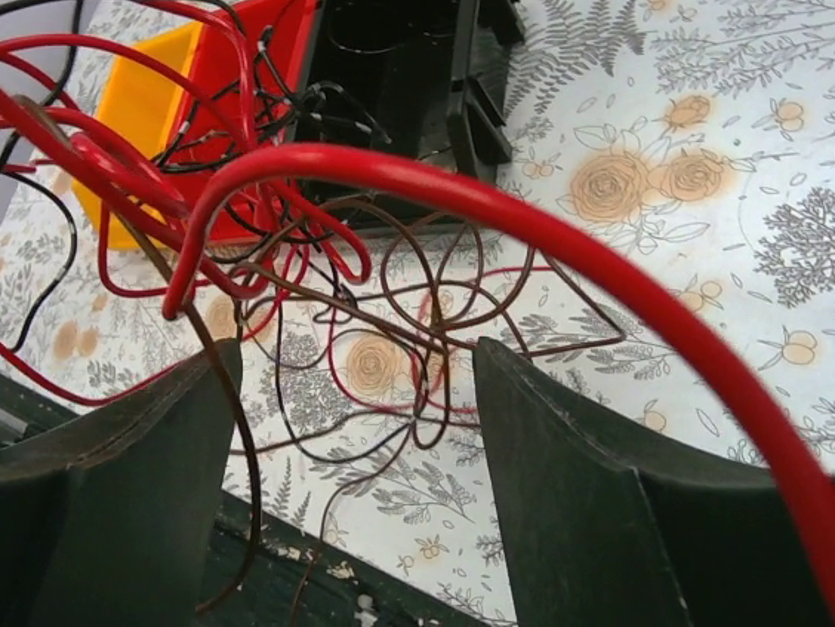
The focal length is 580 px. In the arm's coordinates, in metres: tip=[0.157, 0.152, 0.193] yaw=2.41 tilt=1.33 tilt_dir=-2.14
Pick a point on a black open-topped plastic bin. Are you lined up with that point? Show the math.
Black open-topped plastic bin: at (415, 30)
Where the gripper would land, going straight down: (558, 439)
Gap right in the image ~ -0.059 m
Gap up in the image ~ 0.289 m
Image right, in the arm's axes = (cos(yaw), sin(yaw)) = (cos(2.41), sin(2.41)) = (-0.744, 0.668)
Image up, in the arm's axes = (-sin(yaw), cos(yaw)) = (-0.668, -0.744)
Move = gap right * image right + gap up * image up = -0.059 * (-0.744, 0.668) + 0.289 * (-0.668, -0.744) = (-0.149, -0.254) m
Target = tip + move = (0.157, 0.152) + (-0.149, -0.254) = (0.008, -0.102) m
Distance to move = sqrt((-0.149)**2 + (-0.254)**2) = 0.294 m
Lined up (within 0.02 m)? 0.294 >= 0.02, so no
